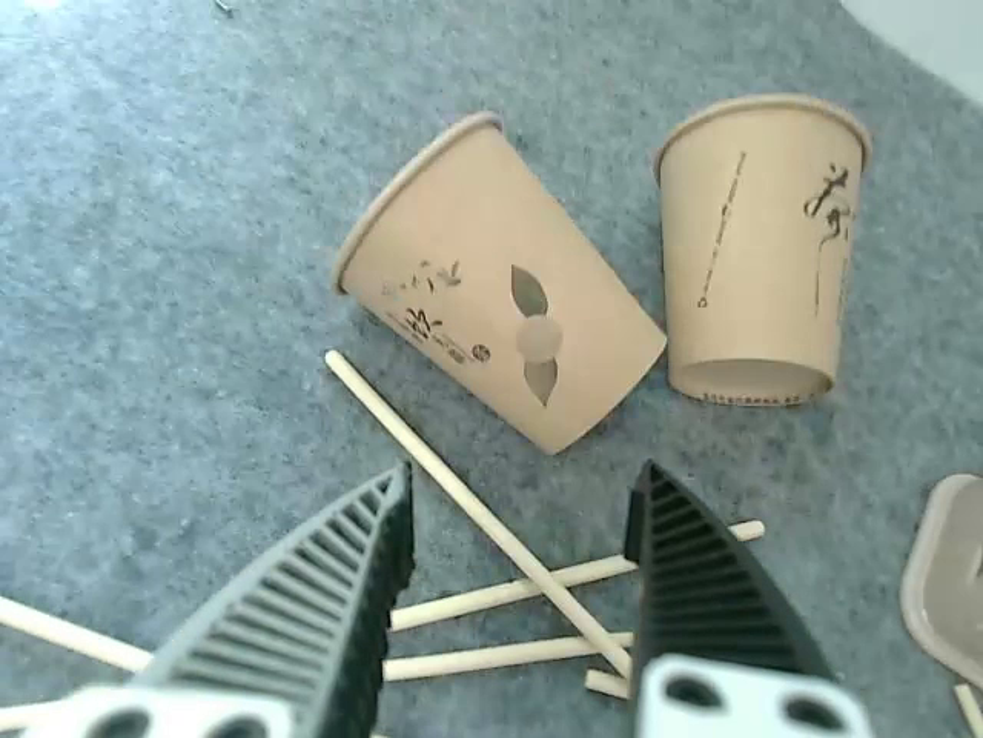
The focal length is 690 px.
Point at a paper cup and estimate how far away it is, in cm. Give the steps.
Pixel: (466, 257)
Opposite edges: (393, 179), (616, 403)
Size in pixels = sqrt((616 - 393)^2 + (403 - 179)^2) = 316 px
Actual size: about 8.1 cm
Depth = focal length * actual size / size in pixels = 690 * 8.1 / 316 = 17.7 cm
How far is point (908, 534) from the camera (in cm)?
23.1
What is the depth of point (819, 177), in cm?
20.0
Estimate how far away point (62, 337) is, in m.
0.21
